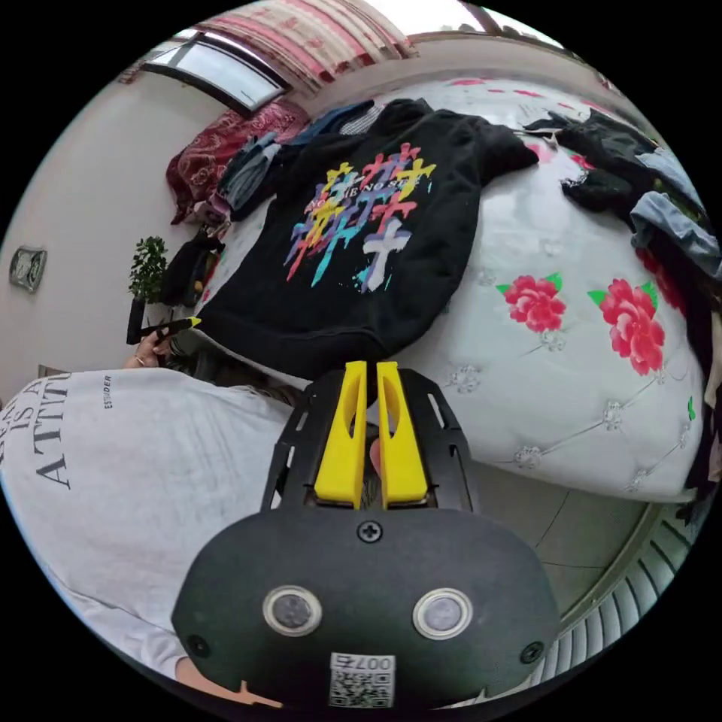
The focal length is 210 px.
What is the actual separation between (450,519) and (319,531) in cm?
3.5

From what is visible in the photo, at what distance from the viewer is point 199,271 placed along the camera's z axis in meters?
0.87

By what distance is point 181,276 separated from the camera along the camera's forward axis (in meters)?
0.81

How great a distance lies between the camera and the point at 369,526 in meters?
0.05

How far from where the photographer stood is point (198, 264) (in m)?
0.85

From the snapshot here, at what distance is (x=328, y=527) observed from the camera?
0.149 ft

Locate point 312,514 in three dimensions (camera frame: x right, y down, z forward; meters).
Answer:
(-0.012, 0.040, 0.048)

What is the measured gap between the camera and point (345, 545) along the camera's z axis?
0.04 meters

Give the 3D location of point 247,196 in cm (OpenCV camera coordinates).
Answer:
(-59.2, -90.6, 80.5)

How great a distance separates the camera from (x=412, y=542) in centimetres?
4.1

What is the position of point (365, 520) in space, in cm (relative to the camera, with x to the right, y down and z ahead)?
(0.2, 4.0, 4.7)

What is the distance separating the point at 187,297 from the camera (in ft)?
2.88

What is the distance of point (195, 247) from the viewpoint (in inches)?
32.15
